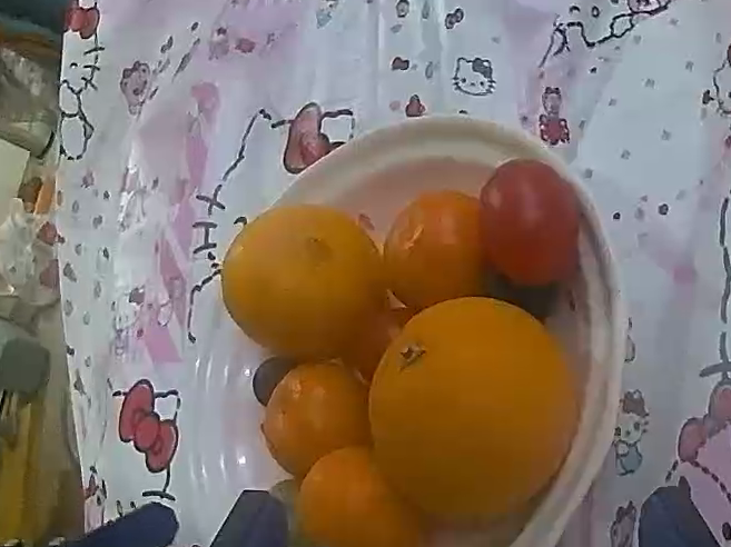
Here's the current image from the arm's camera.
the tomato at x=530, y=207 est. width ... 2.9 cm.
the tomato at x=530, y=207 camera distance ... 19.5 cm.
